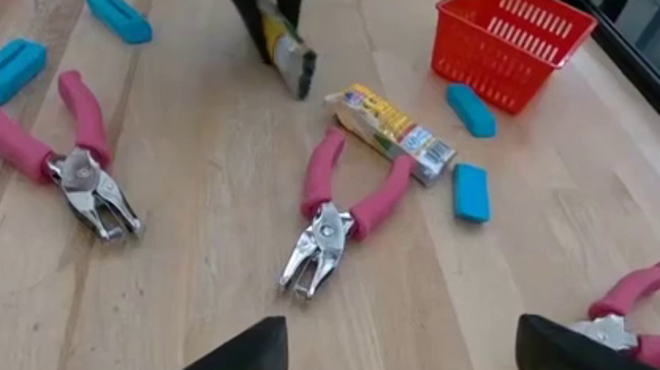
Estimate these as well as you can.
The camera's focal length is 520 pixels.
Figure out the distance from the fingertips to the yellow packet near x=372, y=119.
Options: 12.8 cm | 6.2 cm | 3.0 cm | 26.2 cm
26.2 cm
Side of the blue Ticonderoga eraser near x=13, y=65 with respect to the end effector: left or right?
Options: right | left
left
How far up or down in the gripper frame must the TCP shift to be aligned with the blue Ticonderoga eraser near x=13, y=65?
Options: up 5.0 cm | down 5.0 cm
up 5.0 cm
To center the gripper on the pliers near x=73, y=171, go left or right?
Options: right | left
left
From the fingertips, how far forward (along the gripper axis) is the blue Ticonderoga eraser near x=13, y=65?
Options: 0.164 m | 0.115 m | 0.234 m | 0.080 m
0.234 m
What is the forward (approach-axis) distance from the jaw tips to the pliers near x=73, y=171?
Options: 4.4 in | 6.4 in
6.4 in
